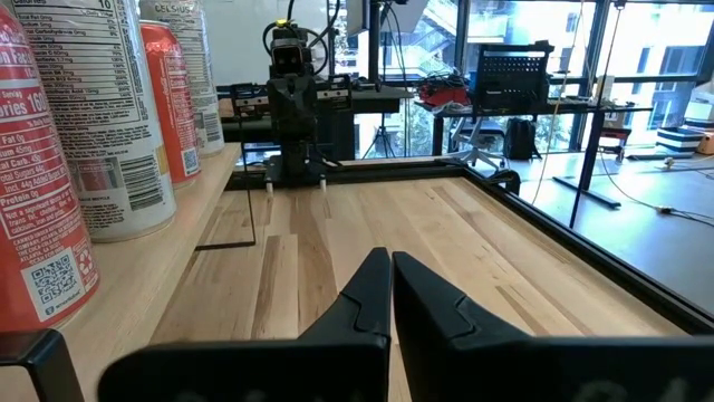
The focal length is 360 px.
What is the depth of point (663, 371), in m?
0.04
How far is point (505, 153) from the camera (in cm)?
403.0
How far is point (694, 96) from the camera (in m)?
4.65
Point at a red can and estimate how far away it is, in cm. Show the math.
Location: (164, 55)
Endpoints: (158, 21), (191, 181)
Size in pixels = sqrt((191 - 158)^2 + (181 - 21)^2) = 163 px
Actual size ≈ 11.9 cm
Distance = focal length * actual size / size in pixels = 360 * 11.9 / 163 = 26.3 cm
